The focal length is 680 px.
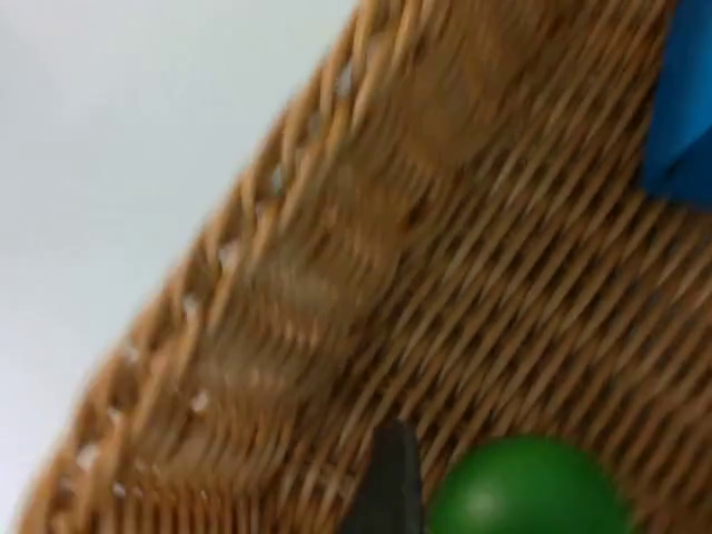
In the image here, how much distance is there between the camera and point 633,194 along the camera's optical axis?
18.0 cm

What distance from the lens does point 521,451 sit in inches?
5.79

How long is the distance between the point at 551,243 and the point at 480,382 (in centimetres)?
4.1

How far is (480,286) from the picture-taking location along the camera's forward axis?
0.583 feet

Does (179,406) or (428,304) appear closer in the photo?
(179,406)

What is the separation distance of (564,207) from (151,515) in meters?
0.125

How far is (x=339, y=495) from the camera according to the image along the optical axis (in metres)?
0.171

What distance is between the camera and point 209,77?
0.199 m

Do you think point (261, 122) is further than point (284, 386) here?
Yes

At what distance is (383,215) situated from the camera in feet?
0.536

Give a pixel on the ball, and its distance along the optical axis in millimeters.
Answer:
[525,490], 140 millimeters

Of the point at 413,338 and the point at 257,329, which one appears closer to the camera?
the point at 257,329

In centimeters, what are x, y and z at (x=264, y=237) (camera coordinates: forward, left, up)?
(13.4, 1.8, 1.0)

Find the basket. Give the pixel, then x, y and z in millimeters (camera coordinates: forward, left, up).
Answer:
(279,302), at (148, 16, -3)

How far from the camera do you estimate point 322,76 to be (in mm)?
137

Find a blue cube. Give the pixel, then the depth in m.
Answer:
[681,124], 0.156 m

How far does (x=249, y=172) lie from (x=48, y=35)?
10.9cm

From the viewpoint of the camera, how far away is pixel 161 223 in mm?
193

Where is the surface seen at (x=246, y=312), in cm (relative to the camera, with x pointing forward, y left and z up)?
(14.1, 2.2, -0.5)

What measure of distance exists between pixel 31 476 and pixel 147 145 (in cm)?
9.7
